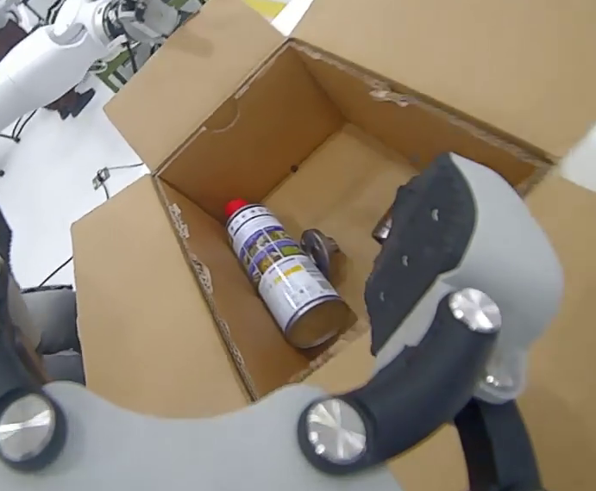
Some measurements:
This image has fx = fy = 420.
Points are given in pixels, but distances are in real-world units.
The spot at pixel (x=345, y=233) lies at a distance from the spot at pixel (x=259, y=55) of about 21.9 centimeters.
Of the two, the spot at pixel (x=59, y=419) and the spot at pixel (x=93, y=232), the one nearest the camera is the spot at pixel (x=59, y=419).
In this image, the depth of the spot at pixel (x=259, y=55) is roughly 43.5 centimeters.
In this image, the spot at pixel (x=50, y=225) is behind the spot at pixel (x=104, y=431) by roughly 207.0 centimeters.
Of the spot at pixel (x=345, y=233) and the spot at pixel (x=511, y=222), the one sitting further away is the spot at pixel (x=345, y=233).
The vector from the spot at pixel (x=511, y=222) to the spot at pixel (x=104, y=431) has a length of 7.9 centimeters.
